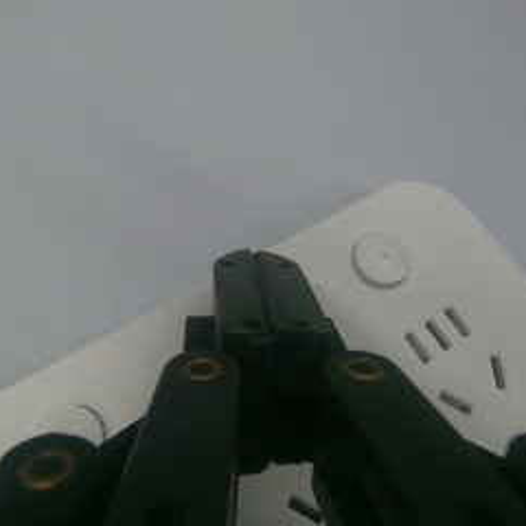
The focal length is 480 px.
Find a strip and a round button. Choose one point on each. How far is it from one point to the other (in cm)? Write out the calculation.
Strip: pixel (492, 305), depth ~ 11.9 cm
Round button: pixel (382, 259), depth ~ 11.9 cm
Difference across the image ~ 3.0 cm
Depth difference = 11.9 - 11.9 = 0.0 cm
Straight-line distance = sqrt(difference across the image**2 + depth difference**2) = sqrt(3.0**2 + 0.0**2) = 3.0 cm
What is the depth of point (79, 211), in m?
0.15
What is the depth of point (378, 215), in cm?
12.7
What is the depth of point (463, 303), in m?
0.12
